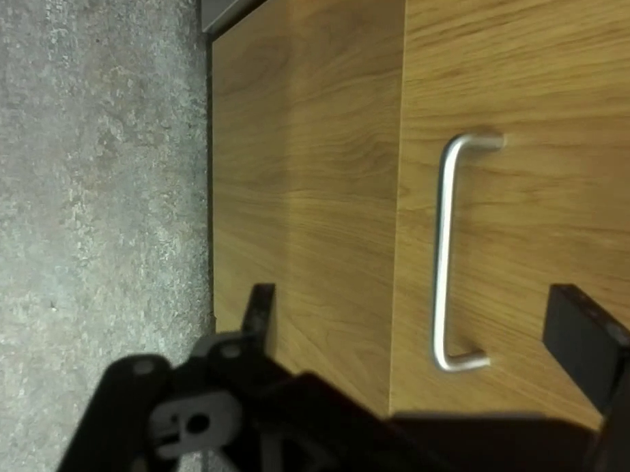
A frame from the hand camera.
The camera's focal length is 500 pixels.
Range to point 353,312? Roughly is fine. 17 inches
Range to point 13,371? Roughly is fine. 34 inches
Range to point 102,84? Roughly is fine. 33 inches
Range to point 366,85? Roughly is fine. 16 inches
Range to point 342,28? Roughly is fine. 17 inches
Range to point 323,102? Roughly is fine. 19 inches
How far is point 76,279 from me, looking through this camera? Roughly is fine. 34 inches
